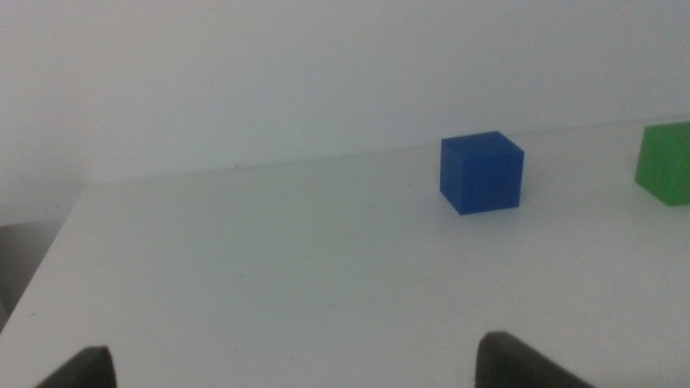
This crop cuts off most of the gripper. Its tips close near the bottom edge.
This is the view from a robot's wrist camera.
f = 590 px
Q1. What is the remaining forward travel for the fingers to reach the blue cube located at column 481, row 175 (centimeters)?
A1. 36.9 centimeters

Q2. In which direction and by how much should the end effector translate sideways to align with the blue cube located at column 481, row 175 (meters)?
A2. right 0.161 meters

